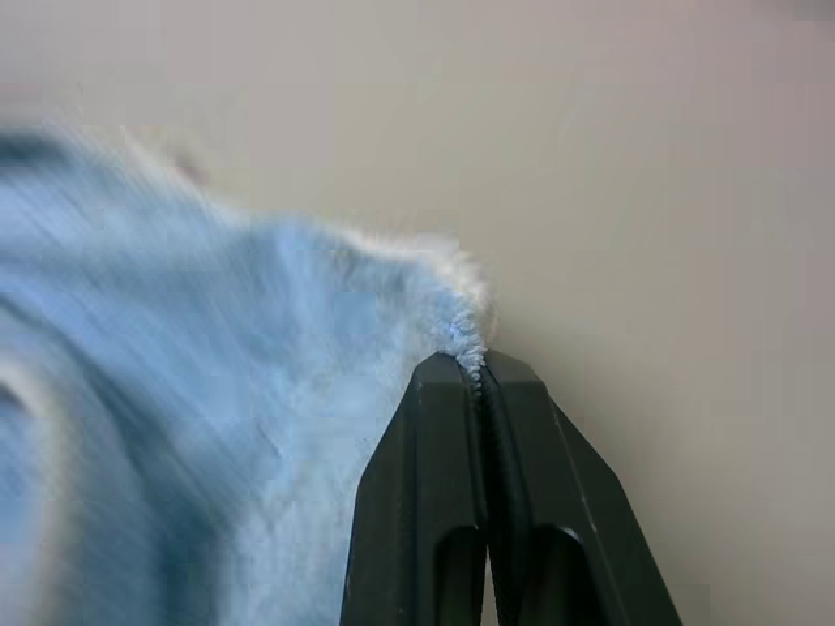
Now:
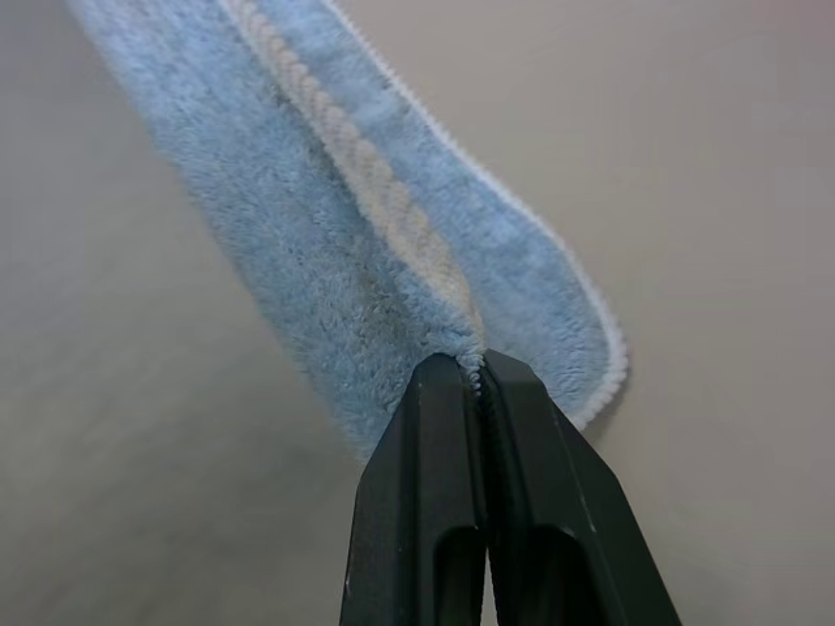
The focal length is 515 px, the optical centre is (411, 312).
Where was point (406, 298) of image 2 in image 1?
moved
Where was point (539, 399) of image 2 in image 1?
on the gripper
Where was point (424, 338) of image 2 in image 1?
moved
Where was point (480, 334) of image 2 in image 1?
moved
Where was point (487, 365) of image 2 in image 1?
on the gripper
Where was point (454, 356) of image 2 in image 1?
moved
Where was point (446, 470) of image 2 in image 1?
on the gripper
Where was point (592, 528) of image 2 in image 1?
on the gripper
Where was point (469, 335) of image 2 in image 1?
moved
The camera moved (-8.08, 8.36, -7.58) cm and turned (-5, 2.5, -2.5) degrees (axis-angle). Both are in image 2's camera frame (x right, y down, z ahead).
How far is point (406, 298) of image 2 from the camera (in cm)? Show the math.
Match in image 1: it moved, so can't triangulate
Depth by eye ≈ 9.7 cm
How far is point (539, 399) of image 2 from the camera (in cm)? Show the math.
Match in image 1: it moves with the camera, so can't triangulate
Depth by eye ≈ 7.4 cm
